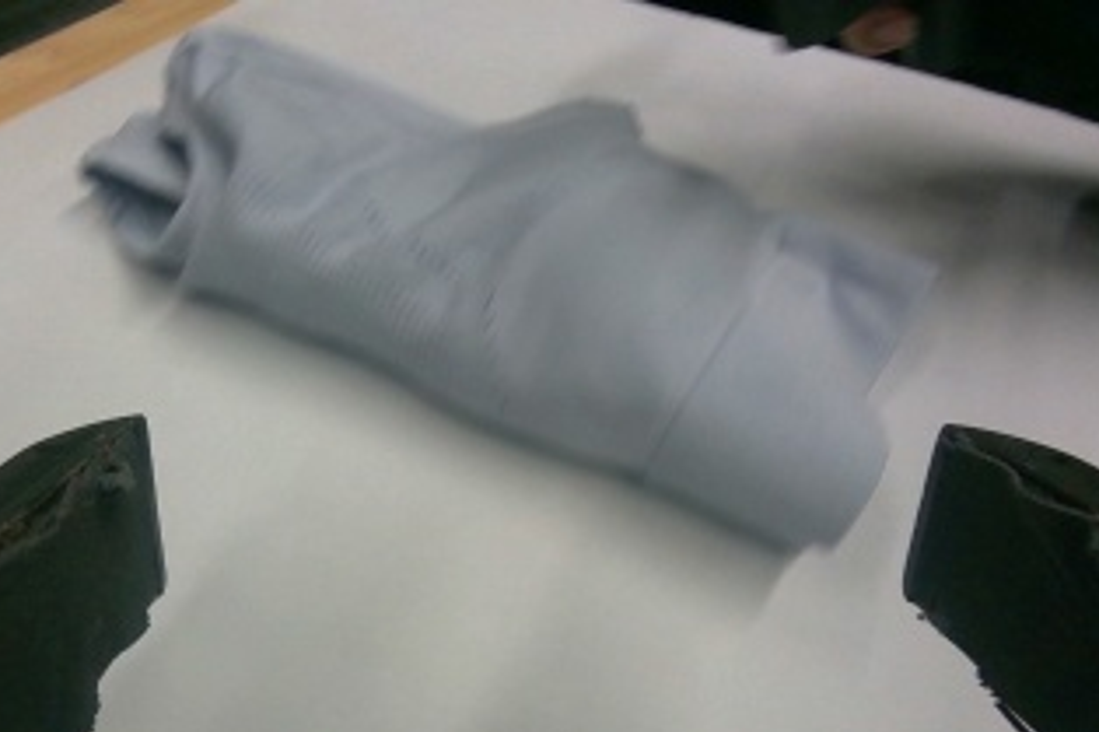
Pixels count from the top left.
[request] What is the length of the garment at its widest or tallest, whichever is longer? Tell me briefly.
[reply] A ruler laid along the garment would read about 29.8 centimetres.
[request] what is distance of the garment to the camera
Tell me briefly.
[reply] In camera coordinates, the garment has a depth of 24.2 centimetres.
